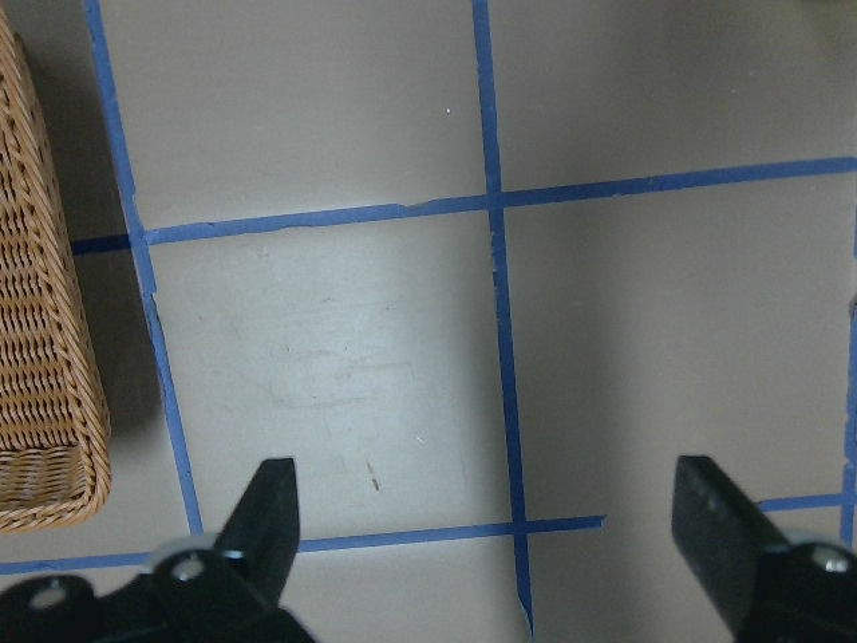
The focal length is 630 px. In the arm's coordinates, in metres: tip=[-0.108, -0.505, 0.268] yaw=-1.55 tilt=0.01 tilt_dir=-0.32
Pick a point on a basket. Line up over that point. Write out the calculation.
Basket: at (55, 425)
Going straight down, the gripper lands at: (464, 299)
Gap right in the image ≈ -0.282 m
Gap up in the image ≈ -0.080 m
Image right, in the arm's axes = (cos(yaw), sin(yaw)) = (cos(-1.55), sin(-1.55)) = (0.021, -1.000)
Image up, in the arm's axes = (-sin(yaw), cos(yaw)) = (1.000, 0.021)
Move = gap right · image right + gap up · image up = -0.282 · (0.021, -1.000) + (-0.080) · (1.000, 0.021) = (-0.086, 0.280) m
Target = tip + move = (-0.108, -0.505) + (-0.086, 0.280) = (-0.194, -0.225) m
Distance to move = √((-0.086)² + 0.280²) = 0.293 m
Already lined up (within 0.02 m)? 0.293 ≥ 0.02, so no
